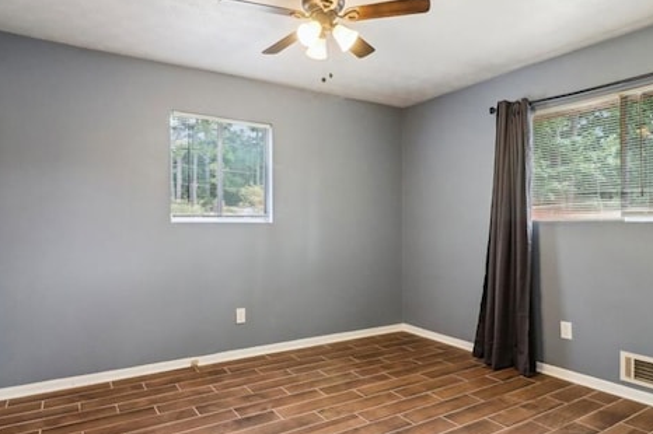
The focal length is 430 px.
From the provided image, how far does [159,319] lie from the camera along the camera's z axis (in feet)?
10.8

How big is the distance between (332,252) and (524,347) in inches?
73.5

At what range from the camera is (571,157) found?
10.9ft

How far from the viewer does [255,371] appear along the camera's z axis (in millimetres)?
3307

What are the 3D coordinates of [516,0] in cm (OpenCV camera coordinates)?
(108, -123, 253)

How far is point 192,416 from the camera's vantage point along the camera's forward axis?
2498 millimetres

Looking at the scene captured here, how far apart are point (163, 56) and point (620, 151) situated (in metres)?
3.37

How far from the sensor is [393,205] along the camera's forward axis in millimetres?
4694

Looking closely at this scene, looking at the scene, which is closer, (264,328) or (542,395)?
(542,395)

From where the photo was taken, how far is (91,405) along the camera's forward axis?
263 centimetres

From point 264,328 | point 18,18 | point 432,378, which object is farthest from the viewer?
point 264,328

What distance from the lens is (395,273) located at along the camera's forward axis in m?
4.67

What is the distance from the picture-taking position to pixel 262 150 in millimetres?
3930

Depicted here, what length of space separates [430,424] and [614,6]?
2662mm

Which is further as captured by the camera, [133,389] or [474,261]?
[474,261]

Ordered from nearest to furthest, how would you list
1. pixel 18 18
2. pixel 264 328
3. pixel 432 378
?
pixel 18 18 → pixel 432 378 → pixel 264 328

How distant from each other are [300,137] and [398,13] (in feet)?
6.74

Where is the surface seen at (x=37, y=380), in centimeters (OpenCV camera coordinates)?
(-199, 113, 281)

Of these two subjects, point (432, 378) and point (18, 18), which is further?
point (432, 378)

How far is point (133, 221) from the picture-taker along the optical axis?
3.21m

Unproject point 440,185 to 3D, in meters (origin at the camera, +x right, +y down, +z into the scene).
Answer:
(1.13, -0.31, 4.31)

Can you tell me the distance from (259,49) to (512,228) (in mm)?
2400

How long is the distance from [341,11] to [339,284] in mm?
2647
